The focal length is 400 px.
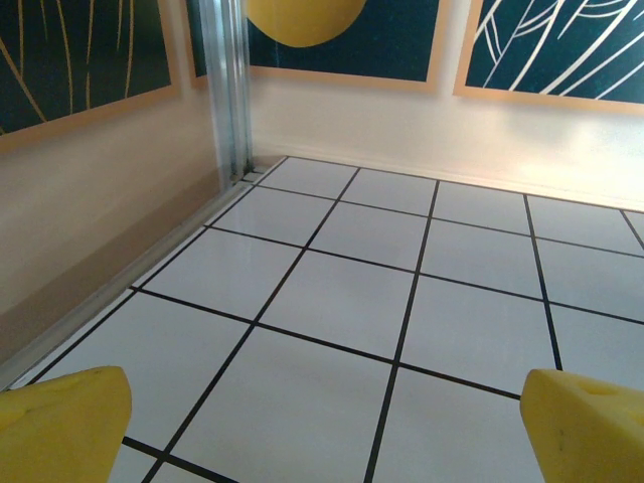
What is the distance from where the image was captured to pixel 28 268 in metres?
0.304

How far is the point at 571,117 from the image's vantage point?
0.413 metres

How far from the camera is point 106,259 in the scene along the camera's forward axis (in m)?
0.371

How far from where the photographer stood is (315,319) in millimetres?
284

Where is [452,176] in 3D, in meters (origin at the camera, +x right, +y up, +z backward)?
(0.161, 0.082, -0.484)

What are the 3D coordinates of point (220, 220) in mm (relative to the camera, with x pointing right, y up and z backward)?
(-98, 23, -394)

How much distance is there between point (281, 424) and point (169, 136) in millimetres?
335

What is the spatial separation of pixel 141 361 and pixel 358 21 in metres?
0.399

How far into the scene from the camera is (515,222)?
0.406 m

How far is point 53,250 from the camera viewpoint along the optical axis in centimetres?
32.1

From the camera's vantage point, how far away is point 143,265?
0.334 metres

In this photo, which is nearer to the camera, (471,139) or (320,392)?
(320,392)

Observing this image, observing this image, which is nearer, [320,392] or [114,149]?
[320,392]

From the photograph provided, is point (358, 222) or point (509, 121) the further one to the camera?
point (509, 121)

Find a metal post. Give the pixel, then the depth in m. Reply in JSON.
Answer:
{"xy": [226, 81], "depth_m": 0.484}

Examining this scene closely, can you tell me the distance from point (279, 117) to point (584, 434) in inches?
19.62

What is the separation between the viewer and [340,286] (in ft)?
1.033
